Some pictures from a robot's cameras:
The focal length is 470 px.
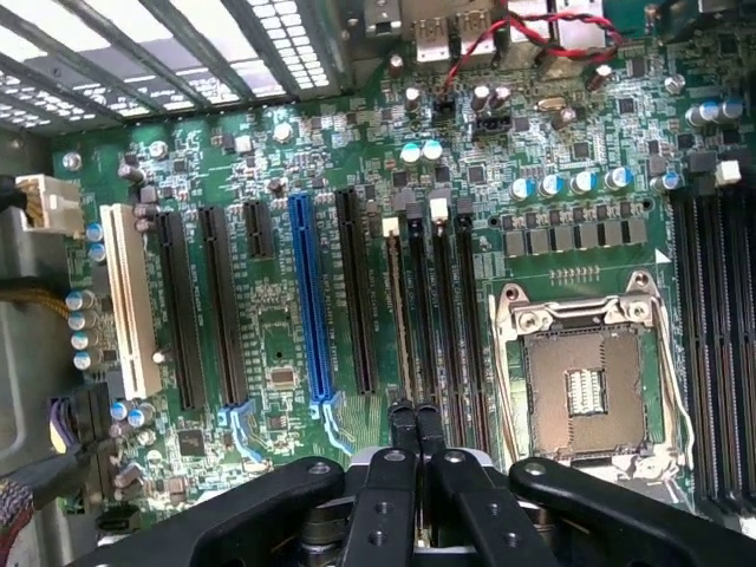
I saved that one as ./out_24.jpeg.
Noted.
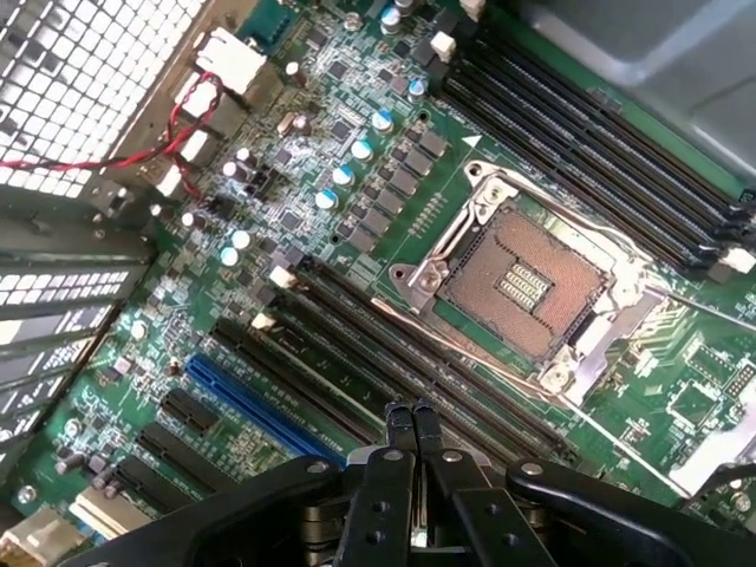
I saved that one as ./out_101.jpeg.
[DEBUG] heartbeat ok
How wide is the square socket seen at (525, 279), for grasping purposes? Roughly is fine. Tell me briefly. I'd estimate 2 in.
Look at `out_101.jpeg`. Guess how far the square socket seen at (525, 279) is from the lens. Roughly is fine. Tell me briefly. That's 8 in.
